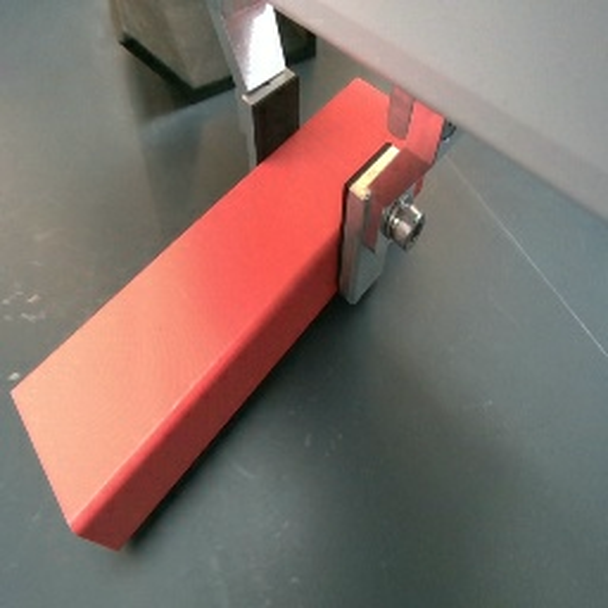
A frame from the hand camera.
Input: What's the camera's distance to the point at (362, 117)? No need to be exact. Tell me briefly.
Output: In this image, the depth of the point at (362, 117) is roughly 16 cm.
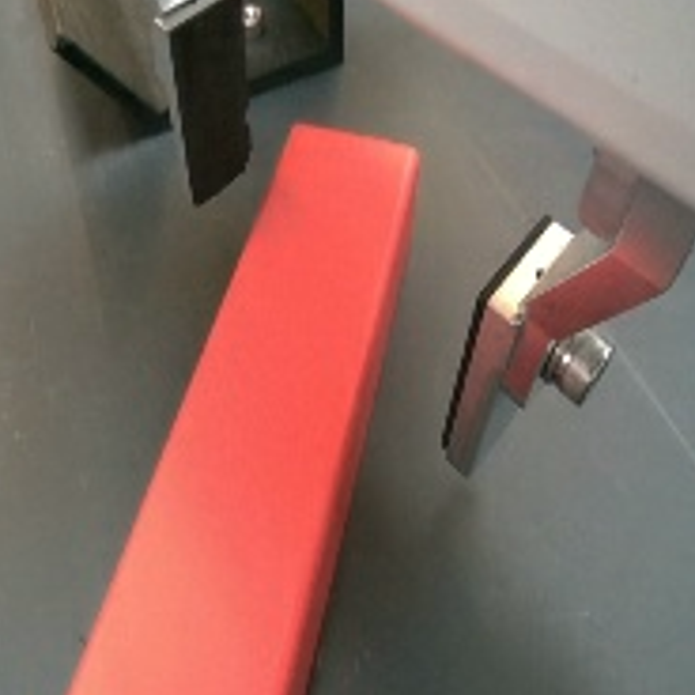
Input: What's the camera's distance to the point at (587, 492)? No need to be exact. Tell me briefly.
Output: In this image, the depth of the point at (587, 492) is roughly 15 cm.
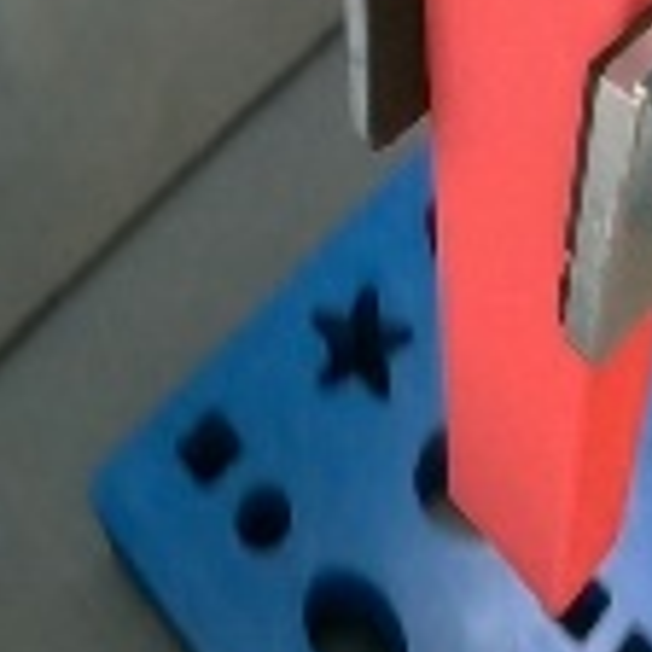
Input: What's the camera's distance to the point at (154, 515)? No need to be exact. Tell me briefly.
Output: In this image, the depth of the point at (154, 515) is roughly 37 cm.
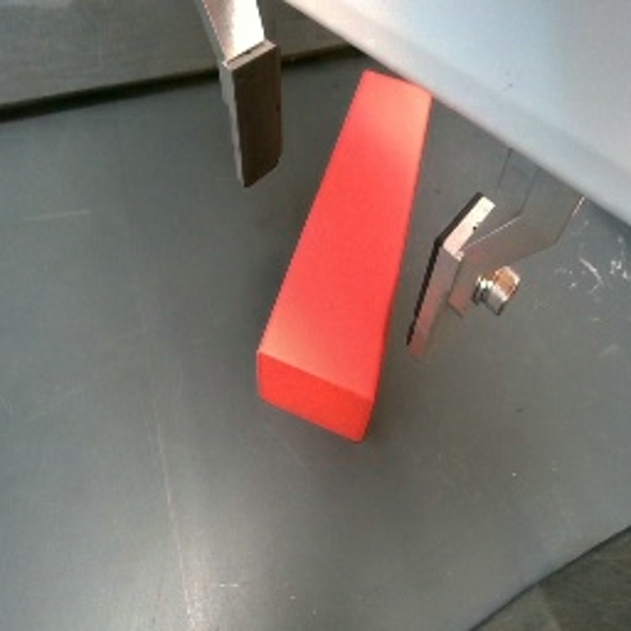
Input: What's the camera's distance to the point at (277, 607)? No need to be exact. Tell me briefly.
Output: In this image, the depth of the point at (277, 607) is roughly 12 cm.
